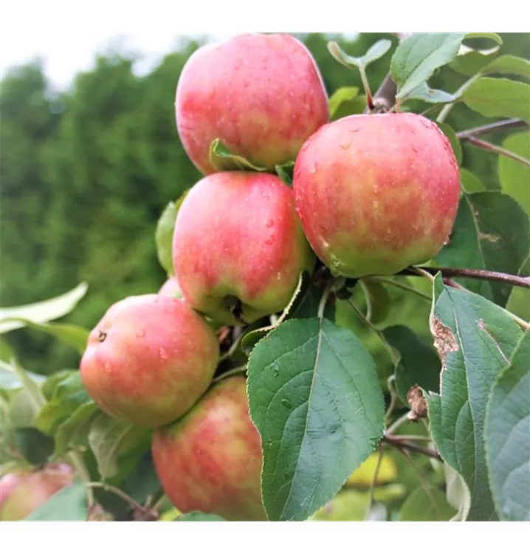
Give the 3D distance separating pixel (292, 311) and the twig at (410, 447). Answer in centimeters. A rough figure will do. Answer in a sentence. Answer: A string stretched from pixel (292, 311) to the twig at (410, 447) would measure 13 centimeters.
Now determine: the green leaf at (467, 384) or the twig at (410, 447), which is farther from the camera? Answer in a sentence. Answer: When the green leaf at (467, 384) and the twig at (410, 447) are compared by camera distance, the farther is the twig.
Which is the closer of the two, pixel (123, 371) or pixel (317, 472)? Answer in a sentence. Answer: Of pixel (123, 371) and pixel (317, 472), the shallower in depth is pixel (317, 472).
